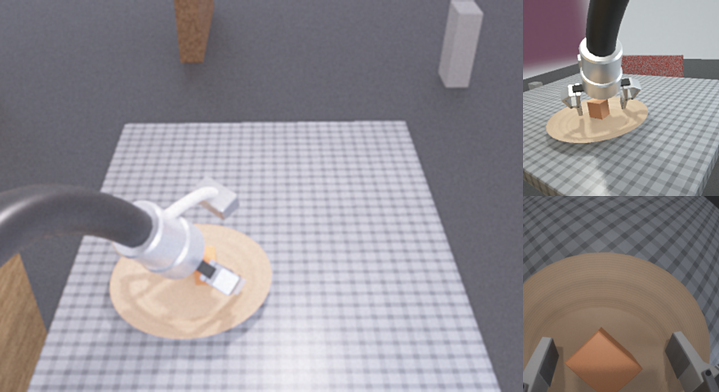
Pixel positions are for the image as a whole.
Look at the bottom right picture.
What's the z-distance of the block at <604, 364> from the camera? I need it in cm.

About 6.8 cm

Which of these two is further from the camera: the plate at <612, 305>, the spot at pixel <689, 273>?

The spot at pixel <689, 273>

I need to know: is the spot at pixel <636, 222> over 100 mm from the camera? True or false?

True

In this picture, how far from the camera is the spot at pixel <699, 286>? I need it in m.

About 0.137 m

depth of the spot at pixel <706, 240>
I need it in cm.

About 15.7 cm

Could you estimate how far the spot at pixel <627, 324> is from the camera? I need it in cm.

About 11.5 cm

